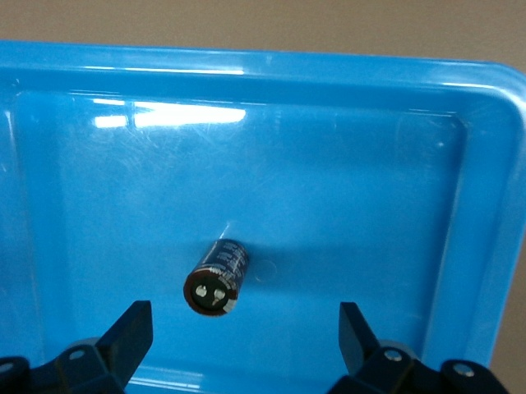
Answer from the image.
Estimate how far from the lens the capacitor is.
0.17 meters

Please check if the capacitor's width goes beyond 0.05 meters. Return a boolean.
False

